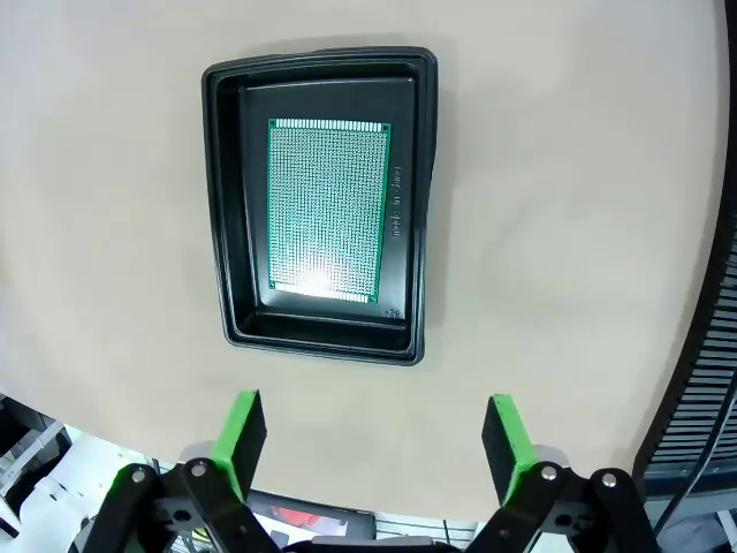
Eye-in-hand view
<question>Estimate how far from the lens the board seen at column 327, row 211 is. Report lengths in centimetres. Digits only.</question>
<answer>26.2</answer>
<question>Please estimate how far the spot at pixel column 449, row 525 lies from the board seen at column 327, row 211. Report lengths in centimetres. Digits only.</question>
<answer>52.7</answer>
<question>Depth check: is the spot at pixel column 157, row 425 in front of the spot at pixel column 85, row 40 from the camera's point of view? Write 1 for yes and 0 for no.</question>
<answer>0</answer>
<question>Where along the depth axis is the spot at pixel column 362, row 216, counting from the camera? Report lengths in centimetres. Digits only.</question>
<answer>25.9</answer>
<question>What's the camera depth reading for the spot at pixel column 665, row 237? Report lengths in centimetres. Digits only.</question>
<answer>22.7</answer>
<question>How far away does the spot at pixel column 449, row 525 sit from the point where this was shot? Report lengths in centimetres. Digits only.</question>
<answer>55.5</answer>
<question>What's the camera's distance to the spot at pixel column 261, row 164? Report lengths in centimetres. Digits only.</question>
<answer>25.7</answer>
